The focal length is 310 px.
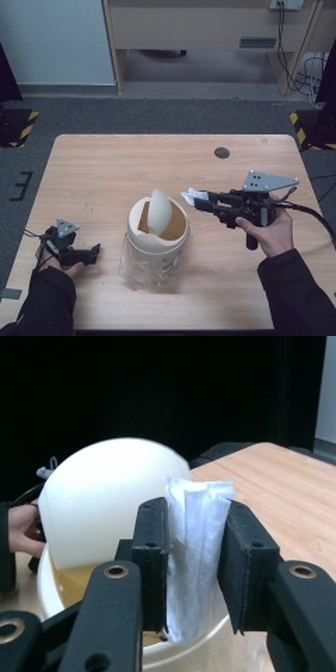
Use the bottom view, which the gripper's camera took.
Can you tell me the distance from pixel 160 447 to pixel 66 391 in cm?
102.3

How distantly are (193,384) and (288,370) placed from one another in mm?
455

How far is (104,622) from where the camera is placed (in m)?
0.055

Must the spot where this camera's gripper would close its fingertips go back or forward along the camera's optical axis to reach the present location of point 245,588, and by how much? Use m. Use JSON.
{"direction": "back", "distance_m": 0.036}

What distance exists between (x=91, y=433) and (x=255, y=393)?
85.3 centimetres

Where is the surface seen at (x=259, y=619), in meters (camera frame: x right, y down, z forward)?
(0.024, 0.030, 0.078)

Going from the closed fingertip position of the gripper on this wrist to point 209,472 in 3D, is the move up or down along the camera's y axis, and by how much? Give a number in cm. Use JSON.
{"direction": "up", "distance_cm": 7.0}

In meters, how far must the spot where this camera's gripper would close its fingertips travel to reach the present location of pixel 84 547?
0.076

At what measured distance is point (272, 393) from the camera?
1.487m

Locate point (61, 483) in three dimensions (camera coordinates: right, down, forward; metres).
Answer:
(-0.058, -0.011, 0.165)

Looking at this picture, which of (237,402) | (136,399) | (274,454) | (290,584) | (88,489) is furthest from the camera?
(237,402)

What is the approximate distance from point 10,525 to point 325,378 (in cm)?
173.3

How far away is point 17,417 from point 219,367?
867mm

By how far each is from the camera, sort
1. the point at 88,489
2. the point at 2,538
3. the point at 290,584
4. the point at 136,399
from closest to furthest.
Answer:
the point at 290,584, the point at 88,489, the point at 2,538, the point at 136,399

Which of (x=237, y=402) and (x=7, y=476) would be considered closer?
(x=7, y=476)

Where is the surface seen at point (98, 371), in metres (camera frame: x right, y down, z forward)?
(-0.250, -0.479, 1.094)

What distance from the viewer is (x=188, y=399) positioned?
134.1cm

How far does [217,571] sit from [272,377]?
1.565m

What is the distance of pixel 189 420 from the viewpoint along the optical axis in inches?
54.67

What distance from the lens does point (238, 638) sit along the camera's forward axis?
0.615 feet

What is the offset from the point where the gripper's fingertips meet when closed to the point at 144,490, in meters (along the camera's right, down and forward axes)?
(-0.020, -0.014, 0.051)

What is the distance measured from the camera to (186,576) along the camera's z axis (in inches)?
3.56

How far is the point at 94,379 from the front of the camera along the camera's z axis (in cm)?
109.8

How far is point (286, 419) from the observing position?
1.518 m

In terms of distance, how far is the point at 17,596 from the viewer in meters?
0.404

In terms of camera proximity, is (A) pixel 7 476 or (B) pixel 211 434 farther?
(B) pixel 211 434

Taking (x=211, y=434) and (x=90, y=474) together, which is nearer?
(x=90, y=474)
